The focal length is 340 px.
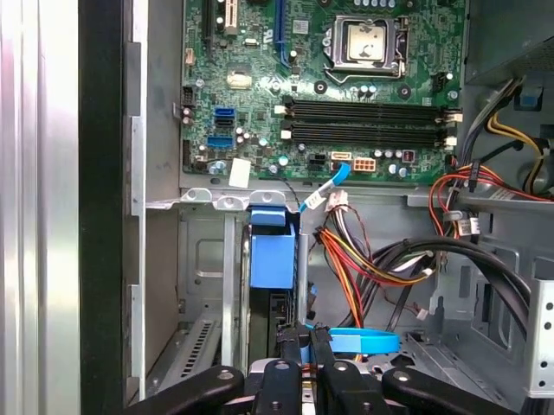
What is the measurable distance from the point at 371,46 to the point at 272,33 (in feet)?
0.287

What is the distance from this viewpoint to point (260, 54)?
0.299m

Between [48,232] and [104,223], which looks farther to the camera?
[48,232]

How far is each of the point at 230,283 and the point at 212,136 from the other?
0.544ft

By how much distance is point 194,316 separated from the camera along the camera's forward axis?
32.4cm

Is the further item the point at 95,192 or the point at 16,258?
the point at 16,258

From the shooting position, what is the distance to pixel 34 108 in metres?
0.313

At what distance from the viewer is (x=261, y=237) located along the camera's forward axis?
16.8 centimetres

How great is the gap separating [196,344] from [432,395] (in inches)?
8.15

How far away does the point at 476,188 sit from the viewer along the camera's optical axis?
279mm

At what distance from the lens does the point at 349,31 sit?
29.5cm

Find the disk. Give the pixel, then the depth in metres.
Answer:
(273, 254), 0.169 metres

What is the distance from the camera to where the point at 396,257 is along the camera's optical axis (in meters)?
0.275

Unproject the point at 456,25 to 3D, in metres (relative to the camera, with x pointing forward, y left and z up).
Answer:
(0.303, -0.161, 0.167)

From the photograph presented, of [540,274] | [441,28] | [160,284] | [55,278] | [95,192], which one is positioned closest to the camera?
[95,192]

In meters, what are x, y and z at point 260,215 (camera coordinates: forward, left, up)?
(0.162, 0.008, -0.002)

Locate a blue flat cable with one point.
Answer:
(363, 340)

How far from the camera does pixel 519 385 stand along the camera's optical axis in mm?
227
